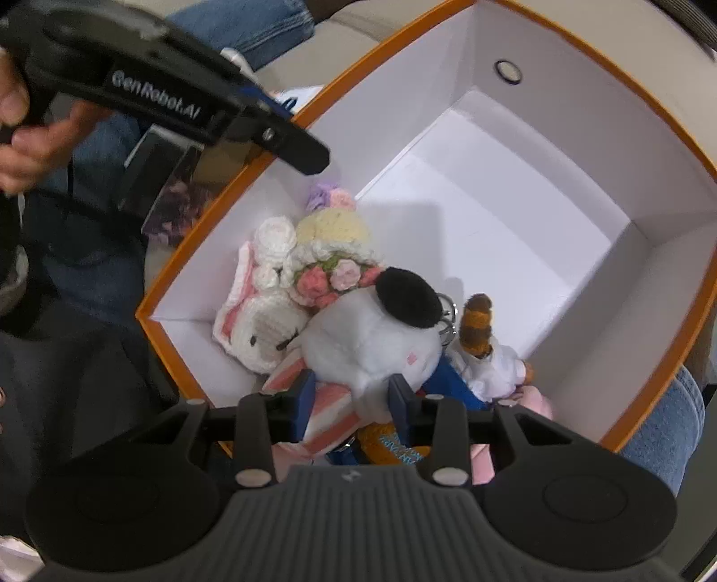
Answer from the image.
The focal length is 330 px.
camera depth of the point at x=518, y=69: 17.2 cm.
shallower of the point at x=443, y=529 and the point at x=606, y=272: The point at x=443, y=529.
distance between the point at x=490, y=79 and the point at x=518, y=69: 3.8 cm.
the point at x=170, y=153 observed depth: 22.1 cm.
